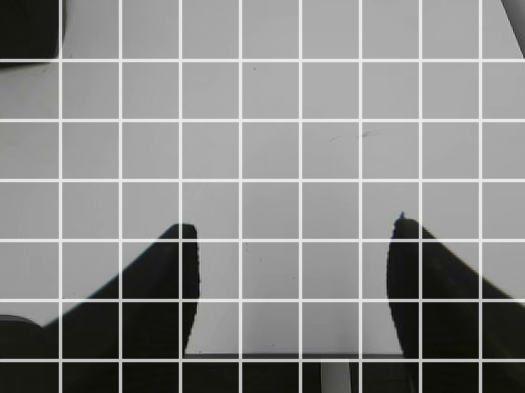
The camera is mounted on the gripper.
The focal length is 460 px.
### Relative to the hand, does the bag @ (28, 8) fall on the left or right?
left

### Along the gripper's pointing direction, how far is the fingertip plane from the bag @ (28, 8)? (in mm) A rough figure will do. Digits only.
254

